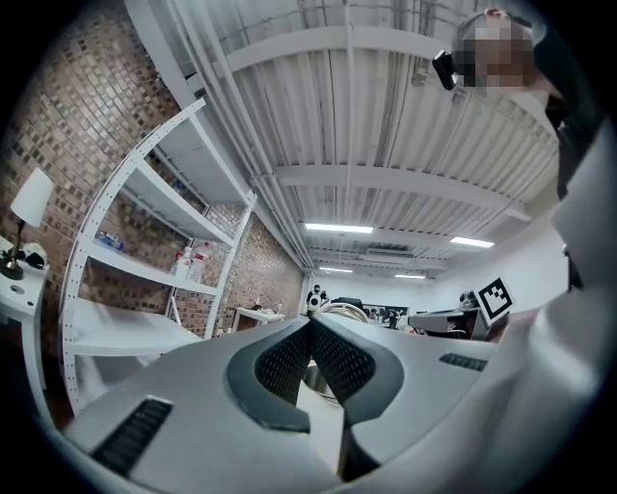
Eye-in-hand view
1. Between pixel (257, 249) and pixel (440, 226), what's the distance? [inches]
152 in
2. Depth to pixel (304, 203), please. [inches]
112 in
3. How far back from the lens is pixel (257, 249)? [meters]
2.57 m
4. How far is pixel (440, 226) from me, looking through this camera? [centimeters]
257 cm
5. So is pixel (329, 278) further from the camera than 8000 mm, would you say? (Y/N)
N
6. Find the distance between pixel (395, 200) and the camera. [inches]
90 in
